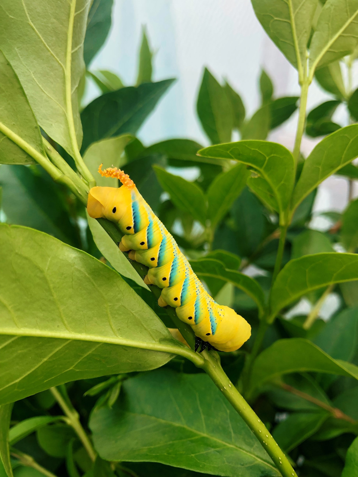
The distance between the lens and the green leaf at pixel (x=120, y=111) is 0.280 meters.
